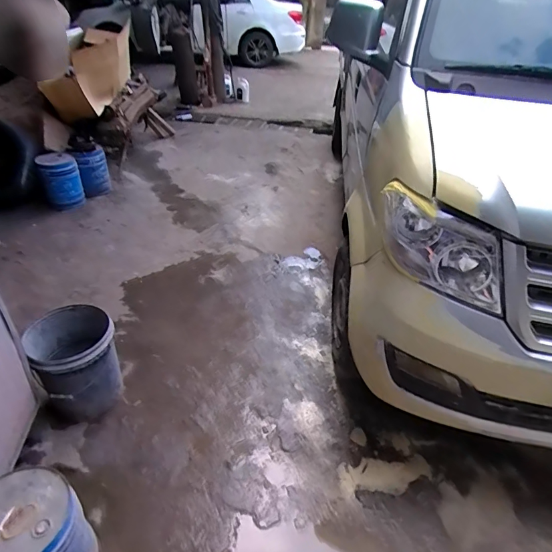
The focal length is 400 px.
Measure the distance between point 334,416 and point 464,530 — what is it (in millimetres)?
608

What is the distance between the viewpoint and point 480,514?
57.15 inches

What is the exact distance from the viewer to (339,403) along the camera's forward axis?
5.975 ft

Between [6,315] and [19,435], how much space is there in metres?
0.39

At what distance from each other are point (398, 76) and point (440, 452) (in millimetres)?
1460

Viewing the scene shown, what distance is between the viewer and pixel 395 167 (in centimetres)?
122.9

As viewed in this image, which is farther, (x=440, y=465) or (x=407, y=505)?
(x=440, y=465)

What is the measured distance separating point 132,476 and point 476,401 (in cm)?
120.1

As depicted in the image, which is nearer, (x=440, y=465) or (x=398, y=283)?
(x=398, y=283)

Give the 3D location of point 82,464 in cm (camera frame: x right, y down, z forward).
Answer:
(-74.0, 72.0, 154.7)

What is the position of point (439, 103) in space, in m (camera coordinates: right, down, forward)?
(0.467, -0.493, 1.154)

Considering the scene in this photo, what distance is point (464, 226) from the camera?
1.03m

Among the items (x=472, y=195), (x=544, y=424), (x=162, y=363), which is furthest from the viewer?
(x=162, y=363)

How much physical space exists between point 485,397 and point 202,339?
1382mm

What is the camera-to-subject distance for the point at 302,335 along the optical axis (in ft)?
7.21

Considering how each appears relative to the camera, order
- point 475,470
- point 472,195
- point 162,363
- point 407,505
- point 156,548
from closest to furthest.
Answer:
point 472,195 → point 156,548 → point 407,505 → point 475,470 → point 162,363

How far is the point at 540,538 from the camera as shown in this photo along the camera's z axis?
1411mm

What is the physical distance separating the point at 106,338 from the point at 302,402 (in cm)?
88.1

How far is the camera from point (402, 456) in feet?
5.32

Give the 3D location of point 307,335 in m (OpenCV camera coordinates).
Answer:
(0.173, 0.322, 2.199)

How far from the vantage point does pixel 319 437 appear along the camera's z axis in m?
1.70

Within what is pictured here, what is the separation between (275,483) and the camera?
149.6 centimetres

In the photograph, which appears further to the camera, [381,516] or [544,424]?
[381,516]
